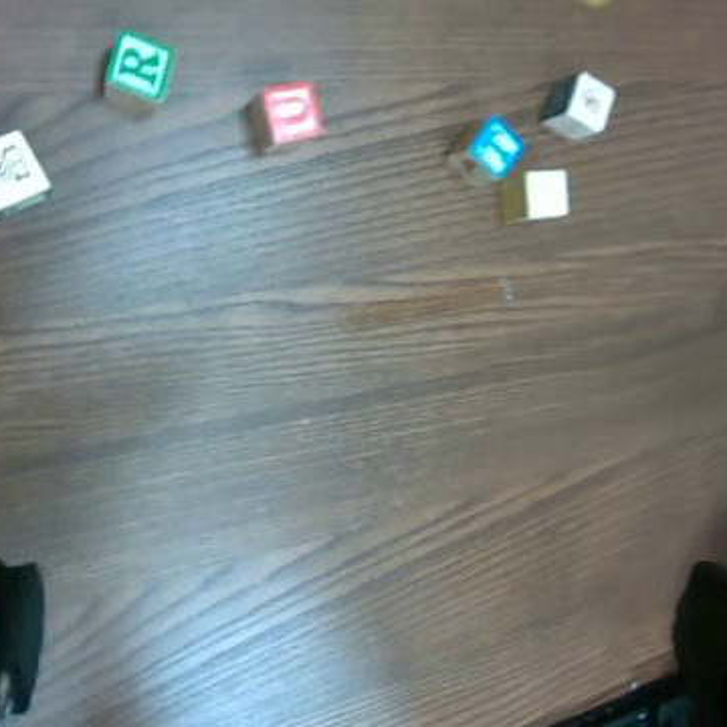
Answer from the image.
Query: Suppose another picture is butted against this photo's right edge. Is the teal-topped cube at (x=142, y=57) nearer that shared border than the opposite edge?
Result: No.
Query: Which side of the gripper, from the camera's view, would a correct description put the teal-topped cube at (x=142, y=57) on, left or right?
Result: Left.
